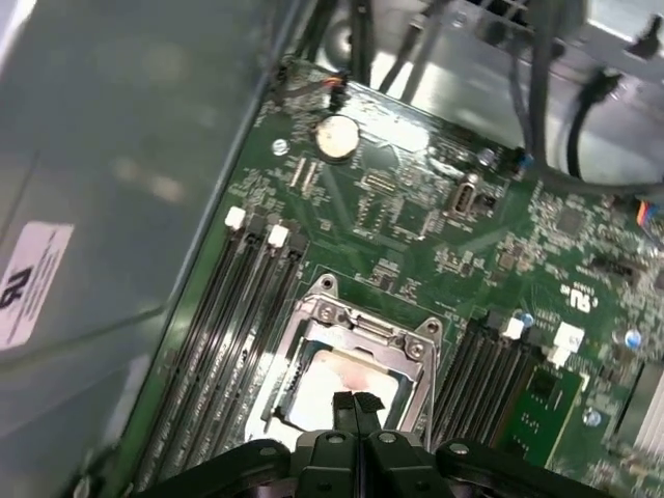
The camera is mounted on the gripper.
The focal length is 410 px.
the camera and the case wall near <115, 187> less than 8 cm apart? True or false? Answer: false
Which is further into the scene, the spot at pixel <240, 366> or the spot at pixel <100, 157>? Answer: the spot at pixel <240, 366>
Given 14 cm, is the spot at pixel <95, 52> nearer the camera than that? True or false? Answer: true
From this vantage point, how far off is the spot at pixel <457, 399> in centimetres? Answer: 20.1 cm
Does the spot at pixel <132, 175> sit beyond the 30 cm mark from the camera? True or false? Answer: false
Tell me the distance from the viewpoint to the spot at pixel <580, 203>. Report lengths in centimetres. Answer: 20.4 cm
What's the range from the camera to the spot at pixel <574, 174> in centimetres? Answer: 20.9 cm
